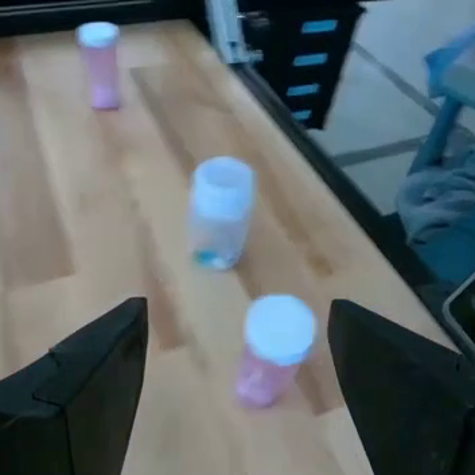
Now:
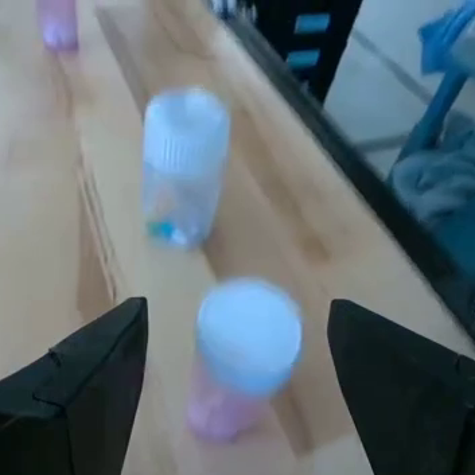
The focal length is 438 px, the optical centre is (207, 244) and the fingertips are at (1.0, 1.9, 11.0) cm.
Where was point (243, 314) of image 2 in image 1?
[276, 319]
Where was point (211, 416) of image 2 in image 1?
[254, 390]
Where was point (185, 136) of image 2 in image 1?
[224, 193]
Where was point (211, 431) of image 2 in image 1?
[255, 400]
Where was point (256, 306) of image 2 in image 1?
[282, 313]
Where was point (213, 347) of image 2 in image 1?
[253, 343]
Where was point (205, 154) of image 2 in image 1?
[237, 203]
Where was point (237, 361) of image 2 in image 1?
[270, 351]
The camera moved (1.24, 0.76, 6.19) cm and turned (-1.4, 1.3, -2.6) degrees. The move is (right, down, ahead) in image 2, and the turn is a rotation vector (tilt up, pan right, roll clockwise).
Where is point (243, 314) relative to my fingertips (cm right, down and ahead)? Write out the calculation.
In image 1: (276, 319)
Lens distortion: small
Corrected for the turn = (276, 319) rotated by (1.4, -1.3, 2.6) degrees = (262, 311)
Disparity in x = 262 - 243 = 19 px
Pixels from centre = 262 - 207 = 55 px
Depth = (focal length * move right - pixels from centre * move ahead) / disparity = (438 * 1.24 - 55 * 6.19) / 19 = (543.12 - 340.45) / 19 = 202.67 / 19 = 10.7 cm
Right of the camera = (x - centre x) * depth / focal length = (243 - 207) * 10.7 / 438 = 0.9 cm
Down from the camera = (y - centre y) * depth / focal length = (314 - 244) * 10.7 / 438 = 1.7 cm
From the fingertips = (right, down, depth) - fingertips = (0.9, 1.7, 10.7) - (1.0, 1.9, 11.0) = (-0.1, -0.2, -0.3) cm
Would the fingertips close on that exact spot? yes
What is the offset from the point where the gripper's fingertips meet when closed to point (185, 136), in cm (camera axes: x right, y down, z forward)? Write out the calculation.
In image 1: (224, 193)
Lens distortion: small
Corrected for the turn = (224, 193) rotated by (1.4, -1.3, 2.6) degrees = (217, 183)
Disparity in y = 183 - 136 = 47 px
Pixels from centre = 183 - 244 = -61 px
Depth = (focal length * move down - pixels from centre * move ahead) / disparity = (438 * 0.76 - (-61) * 6.19) / 47 = (332.88 - (-377.59)) / 47 = 710.47 / 47 = 15.1 cm
Right of the camera = (x - centre x) * depth / focal length = (185 - 207) * 15.1 / 438 = -0.8 cm
Down from the camera = (y - centre y) * depth / focal length = (136 - 244) * 15.1 / 438 = -3.7 cm
From the fingertips = (right, down, depth) - fingertips = (-0.8, -3.7, 15.1) - (1.0, 1.9, 11.0) = (-1.8, -5.6, 4.1) cm
Would the fingertips close on that exact spot? no
